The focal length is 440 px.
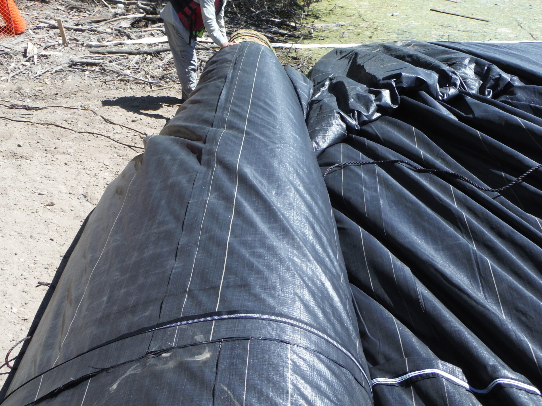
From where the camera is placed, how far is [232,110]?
6.58 ft

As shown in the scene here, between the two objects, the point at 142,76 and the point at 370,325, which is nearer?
the point at 370,325

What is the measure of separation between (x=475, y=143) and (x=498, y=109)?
11.9 inches

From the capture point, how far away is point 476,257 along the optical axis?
1.60m

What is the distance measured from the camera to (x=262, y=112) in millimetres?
1981

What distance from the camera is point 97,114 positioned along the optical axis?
416cm

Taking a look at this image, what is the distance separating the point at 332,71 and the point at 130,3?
500cm

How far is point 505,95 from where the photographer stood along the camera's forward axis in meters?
2.43

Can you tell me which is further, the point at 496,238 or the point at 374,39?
the point at 374,39

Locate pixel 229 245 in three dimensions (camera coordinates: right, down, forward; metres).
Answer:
(-0.12, 0.12, 1.31)

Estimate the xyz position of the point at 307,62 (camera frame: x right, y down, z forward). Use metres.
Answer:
(0.46, -1.79, 5.44)

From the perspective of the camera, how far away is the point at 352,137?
2.33 meters

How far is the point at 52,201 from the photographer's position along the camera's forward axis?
3026 mm

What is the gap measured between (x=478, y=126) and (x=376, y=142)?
1.72 feet

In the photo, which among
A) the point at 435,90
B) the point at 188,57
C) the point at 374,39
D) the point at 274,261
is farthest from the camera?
the point at 374,39

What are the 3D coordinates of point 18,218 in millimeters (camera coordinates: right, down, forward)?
(-1612, 95, 2840)

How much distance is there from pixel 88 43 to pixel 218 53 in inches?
129

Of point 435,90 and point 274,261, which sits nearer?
point 274,261

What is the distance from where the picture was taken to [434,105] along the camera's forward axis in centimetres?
230

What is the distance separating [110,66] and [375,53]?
3.38m

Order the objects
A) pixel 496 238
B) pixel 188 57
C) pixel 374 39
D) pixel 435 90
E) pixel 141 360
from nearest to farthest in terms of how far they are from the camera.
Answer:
pixel 141 360 < pixel 496 238 < pixel 435 90 < pixel 188 57 < pixel 374 39

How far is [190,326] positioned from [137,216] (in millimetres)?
617

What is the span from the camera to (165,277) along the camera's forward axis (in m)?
1.27
